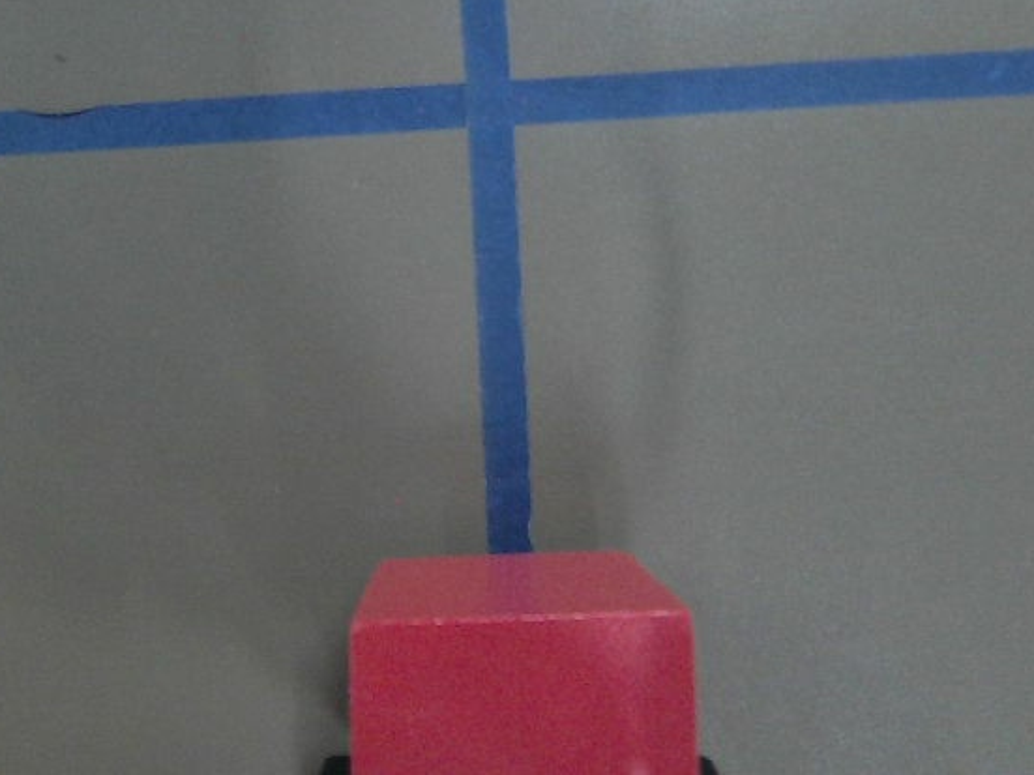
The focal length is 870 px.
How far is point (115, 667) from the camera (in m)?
0.191
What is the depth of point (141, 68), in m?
0.194
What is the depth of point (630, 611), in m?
0.133
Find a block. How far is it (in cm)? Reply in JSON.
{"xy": [512, 663], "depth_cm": 13.1}
